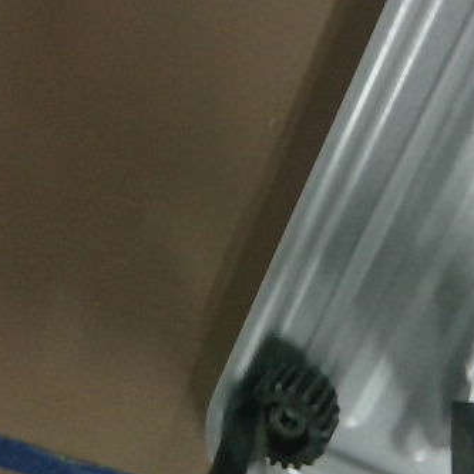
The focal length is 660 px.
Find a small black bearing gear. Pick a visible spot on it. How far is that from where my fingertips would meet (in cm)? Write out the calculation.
Where the fingertips would meet: pixel (357, 442), depth ≈ 16.0 cm
Small black bearing gear: pixel (298, 396), depth ≈ 14.8 cm
Forward = object depth - fingertip depth = 14.8 - 16.0 = -1.2 cm
Right of the fingertips ≈ -1.4 cm
Down from the fingertips ≈ -1.4 cm
Straight-line distance = √(forward² + right² + down²) = √((-1.2)² + (-1.4)² + (-1.4)²) = 2.3 cm
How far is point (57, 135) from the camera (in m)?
0.15
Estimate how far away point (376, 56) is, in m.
0.14
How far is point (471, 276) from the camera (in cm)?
14.9
